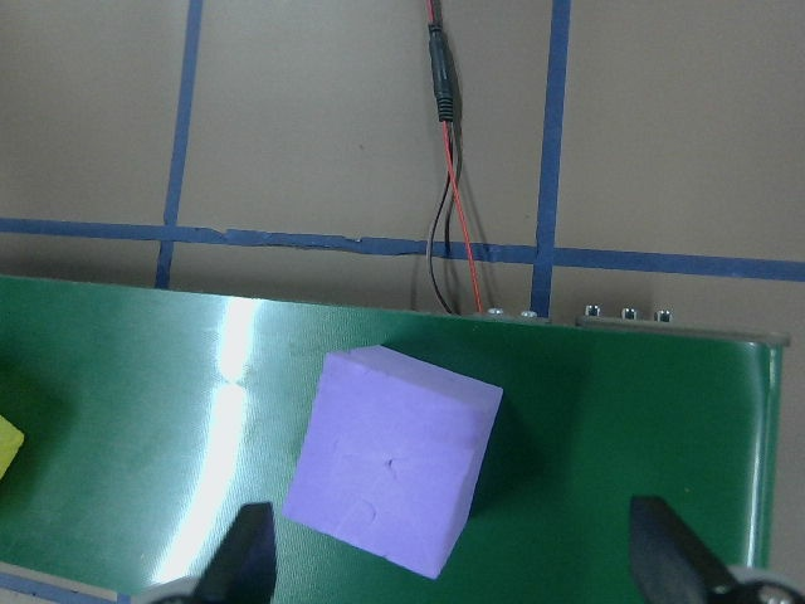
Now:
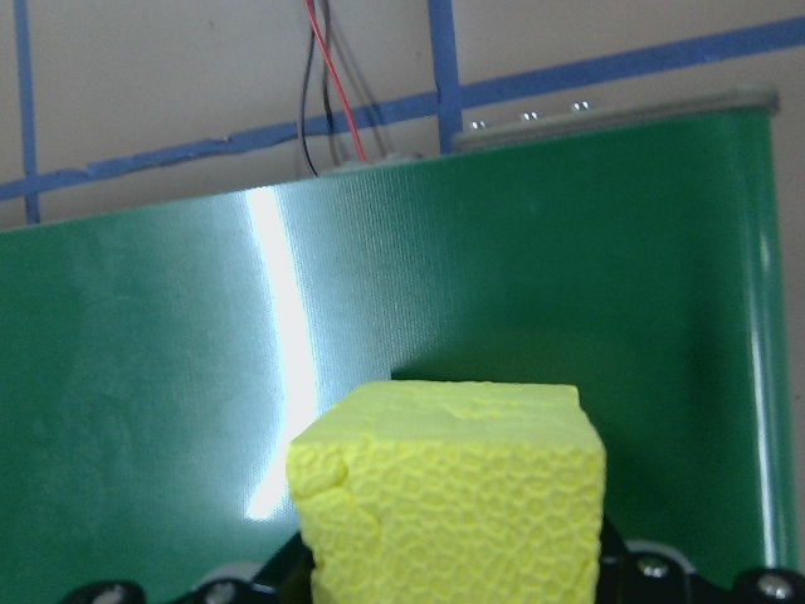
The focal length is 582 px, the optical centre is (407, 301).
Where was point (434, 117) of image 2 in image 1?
[530, 265]
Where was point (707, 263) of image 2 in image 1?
[731, 435]
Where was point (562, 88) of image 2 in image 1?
[629, 269]
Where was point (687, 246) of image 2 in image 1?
[721, 421]
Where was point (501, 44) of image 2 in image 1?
[590, 226]
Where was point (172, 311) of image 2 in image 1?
hidden
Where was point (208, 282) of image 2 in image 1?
hidden
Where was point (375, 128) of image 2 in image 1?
[483, 263]
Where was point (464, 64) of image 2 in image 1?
[560, 233]
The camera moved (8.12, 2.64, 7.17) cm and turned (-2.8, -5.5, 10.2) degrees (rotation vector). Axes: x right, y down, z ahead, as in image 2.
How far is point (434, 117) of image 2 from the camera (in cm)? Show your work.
In image 1: (530, 265)
Lens distortion: small
Without the rotation = (530, 265) rotated by (2.8, 5.5, -10.2) degrees = (579, 208)
Shift in x = 579 - 434 = 145 px
Pixels from centre = 579 - 407 = 172 px
Depth = (focal length · move right - pixels from centre · move ahead) / shift = (582 · 8.12 - 172 · 7.17) / 145 = (4725.84 - 1233.24) / 145 = 3492.6 / 145 = 24.1 cm
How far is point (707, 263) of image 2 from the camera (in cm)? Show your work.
In image 1: (731, 435)
Lens distortion: small
Without the rotation = (731, 435) rotated by (2.8, 5.5, -10.2) degrees = (823, 345)
Shift in x = 823 - 707 = 116 px
Pixels from centre = 823 - 407 = 416 px
Depth = (focal length · move right - pixels from centre · move ahead) / shift = (582 · 8.12 - 416 · 7.17) / 116 = (4725.84 - 2982.72) / 116 = 1743.12 / 116 = 15.0 cm
